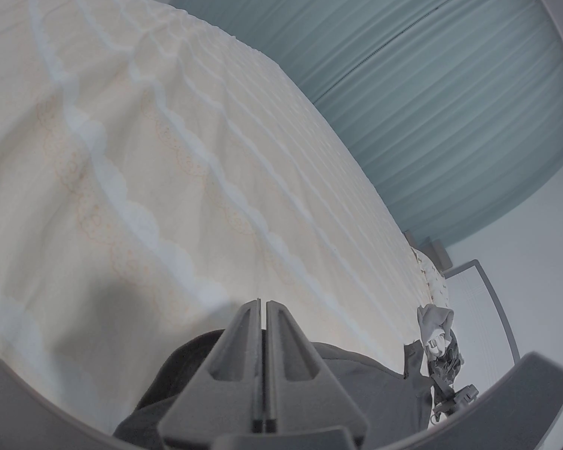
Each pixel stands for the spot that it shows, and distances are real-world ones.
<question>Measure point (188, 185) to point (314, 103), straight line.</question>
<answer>About 144.4cm.</answer>
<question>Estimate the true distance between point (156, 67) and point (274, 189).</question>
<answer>About 18.9cm.</answer>
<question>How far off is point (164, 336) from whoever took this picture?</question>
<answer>About 7.7cm.</answer>
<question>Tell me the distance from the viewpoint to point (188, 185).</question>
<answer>About 12.3cm.</answer>
